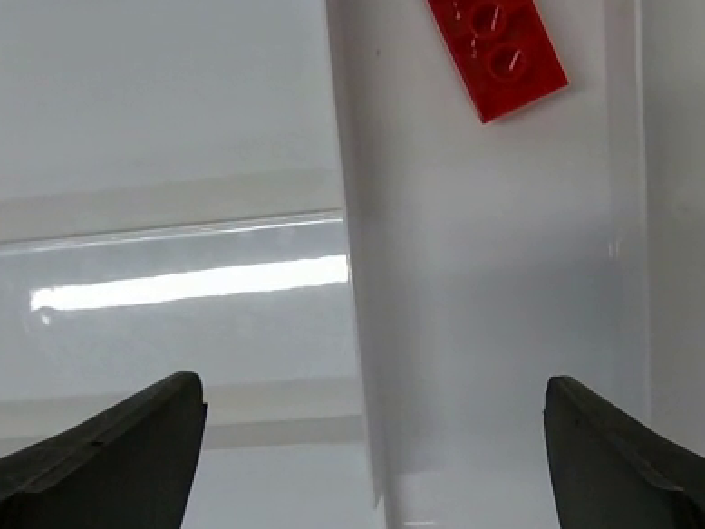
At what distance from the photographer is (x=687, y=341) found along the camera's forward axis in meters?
0.260

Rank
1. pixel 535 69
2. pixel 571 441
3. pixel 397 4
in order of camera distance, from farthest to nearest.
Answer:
pixel 397 4 > pixel 535 69 > pixel 571 441

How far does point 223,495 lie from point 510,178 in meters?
0.169

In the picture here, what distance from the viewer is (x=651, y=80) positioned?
25.6 cm

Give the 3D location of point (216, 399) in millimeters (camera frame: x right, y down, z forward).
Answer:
(-54, 54, 284)

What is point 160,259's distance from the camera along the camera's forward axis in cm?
28.4

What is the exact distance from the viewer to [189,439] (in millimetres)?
142

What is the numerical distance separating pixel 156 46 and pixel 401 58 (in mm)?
94

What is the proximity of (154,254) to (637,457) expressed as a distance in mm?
225

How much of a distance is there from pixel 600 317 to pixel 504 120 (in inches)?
3.24

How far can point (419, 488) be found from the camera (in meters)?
0.275

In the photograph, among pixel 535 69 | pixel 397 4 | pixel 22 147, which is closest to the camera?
pixel 535 69

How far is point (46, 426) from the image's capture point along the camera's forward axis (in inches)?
11.62

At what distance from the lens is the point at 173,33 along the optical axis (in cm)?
27.8

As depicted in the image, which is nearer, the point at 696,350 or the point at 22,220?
the point at 696,350

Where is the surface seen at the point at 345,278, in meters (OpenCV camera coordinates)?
(-0.002, 0.005, 0.274)

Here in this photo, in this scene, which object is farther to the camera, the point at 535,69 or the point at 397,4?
the point at 397,4

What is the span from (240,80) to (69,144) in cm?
7.2

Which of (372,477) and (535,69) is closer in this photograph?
(535,69)

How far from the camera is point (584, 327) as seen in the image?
10.37 inches

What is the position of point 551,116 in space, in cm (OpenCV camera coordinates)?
(7.4, -5.4, 26.0)

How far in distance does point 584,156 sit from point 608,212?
0.89 inches

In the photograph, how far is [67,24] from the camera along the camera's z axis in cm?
28.4
